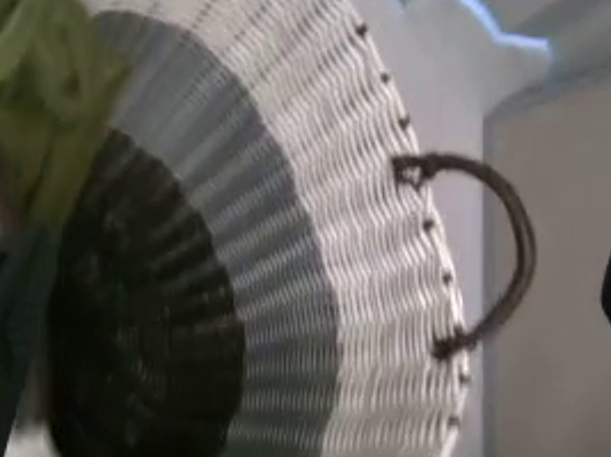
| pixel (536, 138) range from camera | 1.278 m |
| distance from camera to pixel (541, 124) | 1.279 m |
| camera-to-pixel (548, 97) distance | 1.292 m |
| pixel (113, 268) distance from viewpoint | 0.788 m |
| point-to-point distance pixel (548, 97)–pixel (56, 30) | 1.090 m |
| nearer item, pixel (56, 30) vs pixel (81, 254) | pixel (56, 30) |
